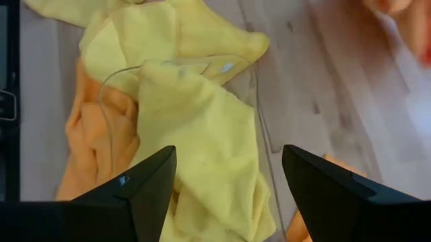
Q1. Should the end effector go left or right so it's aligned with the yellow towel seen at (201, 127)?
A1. left

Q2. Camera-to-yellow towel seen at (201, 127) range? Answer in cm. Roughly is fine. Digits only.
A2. 22

